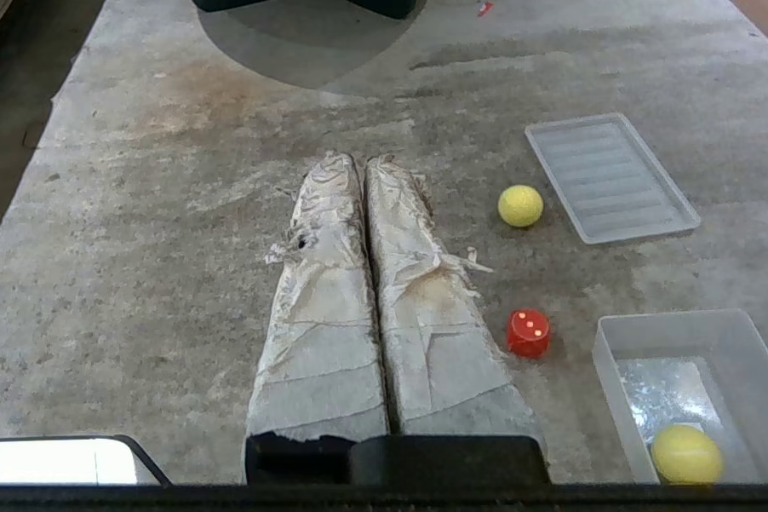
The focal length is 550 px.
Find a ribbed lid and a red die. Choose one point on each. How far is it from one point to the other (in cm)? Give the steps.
Ribbed lid: at (608, 175), depth ≈ 91.0 cm
Red die: at (529, 333), depth ≈ 69.6 cm
Offset across the image ≈ 30.7 cm
Depth offset = 91.0 - 69.6 = 21.4 cm
Straight-line distance = √(offset across the image² + depth offset²) = √(30.7² + 21.4²) = 37.4 cm
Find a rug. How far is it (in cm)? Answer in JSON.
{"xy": [209, 180], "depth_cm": 101.8}
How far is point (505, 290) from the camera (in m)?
0.80
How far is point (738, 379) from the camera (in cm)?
67.4
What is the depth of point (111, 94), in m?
1.23
